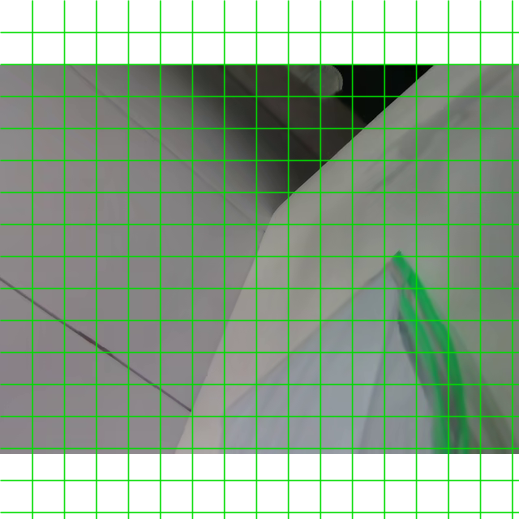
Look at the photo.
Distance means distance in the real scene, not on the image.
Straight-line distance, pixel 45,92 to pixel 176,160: 209 millimeters.
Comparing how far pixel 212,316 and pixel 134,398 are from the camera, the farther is pixel 212,316.
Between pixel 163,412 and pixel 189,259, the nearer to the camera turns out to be pixel 163,412.
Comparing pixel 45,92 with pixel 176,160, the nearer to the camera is pixel 45,92.
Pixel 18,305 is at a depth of 531 millimeters.
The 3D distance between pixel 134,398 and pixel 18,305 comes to 163 millimeters.
